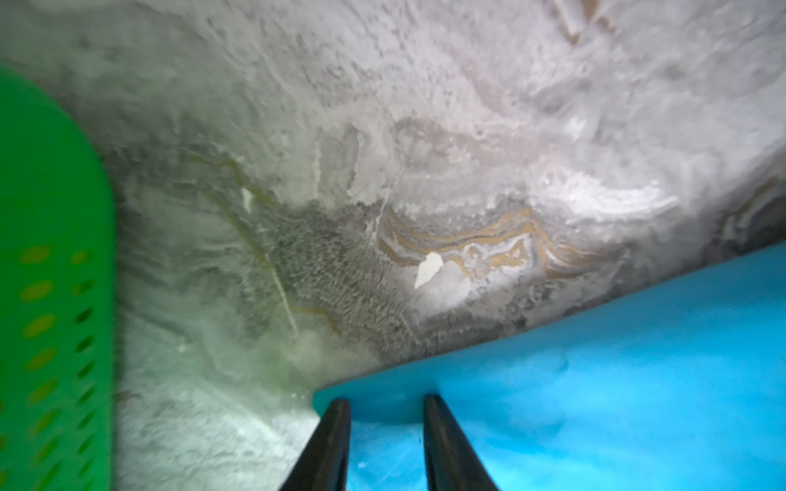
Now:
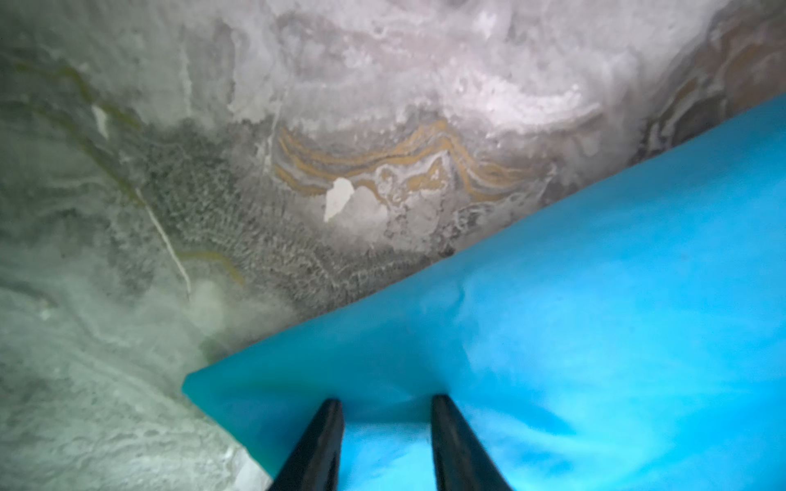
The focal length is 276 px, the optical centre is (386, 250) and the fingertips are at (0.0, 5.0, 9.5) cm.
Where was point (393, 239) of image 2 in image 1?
[472, 306]
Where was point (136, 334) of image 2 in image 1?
[248, 370]
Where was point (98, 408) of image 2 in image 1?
[210, 428]
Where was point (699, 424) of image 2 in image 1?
out of view
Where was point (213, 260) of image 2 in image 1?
[318, 314]
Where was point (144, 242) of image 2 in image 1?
[265, 296]
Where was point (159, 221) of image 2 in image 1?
[280, 280]
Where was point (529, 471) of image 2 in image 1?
out of view
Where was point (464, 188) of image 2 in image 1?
[541, 266]
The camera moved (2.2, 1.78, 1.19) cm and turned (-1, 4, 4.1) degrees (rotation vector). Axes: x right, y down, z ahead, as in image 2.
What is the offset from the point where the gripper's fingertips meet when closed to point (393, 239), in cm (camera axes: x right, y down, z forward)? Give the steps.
Same point in image 1: (472, 306)
Lens distortion: small
With the camera's turn undone = (472, 306) rotated by (1, -4, -4.1) degrees = (455, 295)
Parallax in x = 455 − 393 = 62 px
Pixels from centre = 455 − 386 = 69 px
Depth = (focal length × move right − pixels from centre × move ahead) ÷ parallax = (276 × 2.2 − 69 × 1.19) ÷ 62 = (607.2 − 82.11) ÷ 62 = 525.09 ÷ 62 = 8.5 cm
Right of the camera = (x − centre x) × depth ÷ focal length = (393 − 386) × 8.5 ÷ 276 = 0.2 cm
Down from the camera = (y − centre y) × depth ÷ focal length = (239 − 250) × 8.5 ÷ 276 = -0.3 cm
From the fingertips = (right, down, depth) − fingertips = (0.2, -0.3, 8.5) − (0.0, 5.0, 9.5) = (0.2, -5.3, -1.0) cm
Between the fingers? no
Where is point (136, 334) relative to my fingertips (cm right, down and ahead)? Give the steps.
Same point in image 1: (248, 370)
Lens distortion: small
With the camera's turn undone = (248, 370) rotated by (1, -4, -4.1) degrees = (233, 379)
Parallax in x = 233 − 136 = 97 px
Pixels from centre = 233 − 386 = -153 px
Depth = (focal length × move right − pixels from centre × move ahead) ÷ parallax = (276 × 2.2 − (-153) × 1.19) ÷ 97 = (607.2 − (-182.07)) ÷ 97 = 789.27 ÷ 97 = 8.1 cm
Right of the camera ≈ -7.4 cm
Down from the camera ≈ 2.3 cm
From the fingertips = (right, down, depth) − fingertips = (-7.4, 2.3, 8.1) − (0.0, 5.0, 9.5) = (-7.4, -2.7, -1.4) cm
Between the fingers? no
